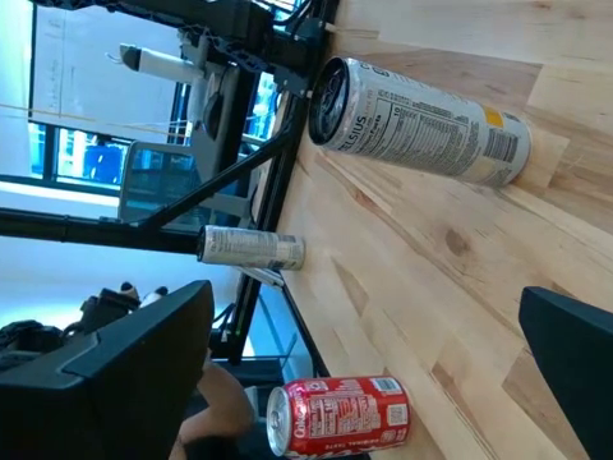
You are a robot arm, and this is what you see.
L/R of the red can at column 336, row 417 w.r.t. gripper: left
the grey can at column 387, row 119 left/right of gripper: right
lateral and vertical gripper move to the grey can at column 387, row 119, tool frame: right 20 mm, up 31 mm
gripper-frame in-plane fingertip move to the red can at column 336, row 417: left 10 mm, down 214 mm
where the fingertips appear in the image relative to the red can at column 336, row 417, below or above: above
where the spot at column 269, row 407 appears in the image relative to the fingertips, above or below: below
